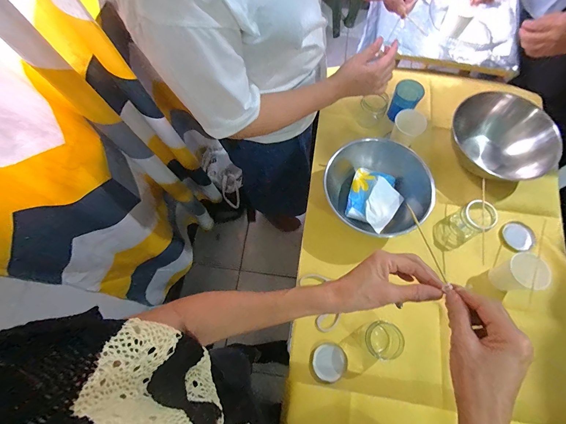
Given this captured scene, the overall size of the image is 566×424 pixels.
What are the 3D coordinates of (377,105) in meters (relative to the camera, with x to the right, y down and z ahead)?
(0.243, -0.276, 0.756)

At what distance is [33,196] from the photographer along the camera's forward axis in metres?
0.463

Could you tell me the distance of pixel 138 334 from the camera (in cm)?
25.9

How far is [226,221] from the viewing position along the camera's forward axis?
1.360 m

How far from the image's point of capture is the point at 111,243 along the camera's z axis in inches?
26.18

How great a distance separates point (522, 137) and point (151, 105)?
2.994ft

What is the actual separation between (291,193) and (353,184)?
699mm

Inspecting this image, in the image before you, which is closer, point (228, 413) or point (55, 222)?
point (228, 413)

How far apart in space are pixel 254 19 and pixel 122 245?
0.568 m

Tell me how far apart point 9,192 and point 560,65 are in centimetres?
134.4

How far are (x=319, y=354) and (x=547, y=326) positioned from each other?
1.511 ft

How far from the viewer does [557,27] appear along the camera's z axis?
621mm

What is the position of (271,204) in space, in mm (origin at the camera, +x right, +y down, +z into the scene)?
(-53, -37, 1380)

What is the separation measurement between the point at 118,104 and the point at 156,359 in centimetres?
65.9

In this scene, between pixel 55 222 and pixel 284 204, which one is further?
pixel 284 204

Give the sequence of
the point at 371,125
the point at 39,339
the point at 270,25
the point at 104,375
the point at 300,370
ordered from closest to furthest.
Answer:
the point at 39,339 → the point at 104,375 → the point at 270,25 → the point at 300,370 → the point at 371,125

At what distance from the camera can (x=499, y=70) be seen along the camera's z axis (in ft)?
2.626

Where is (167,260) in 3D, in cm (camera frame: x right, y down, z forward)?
(-38.5, 16.2, 98.0)

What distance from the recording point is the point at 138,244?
2.493 feet

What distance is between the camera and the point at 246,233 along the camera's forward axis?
1.397m

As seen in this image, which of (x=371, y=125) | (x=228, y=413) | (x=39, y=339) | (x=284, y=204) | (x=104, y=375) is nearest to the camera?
(x=39, y=339)

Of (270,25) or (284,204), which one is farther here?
(284,204)

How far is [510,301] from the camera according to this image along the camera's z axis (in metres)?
0.620
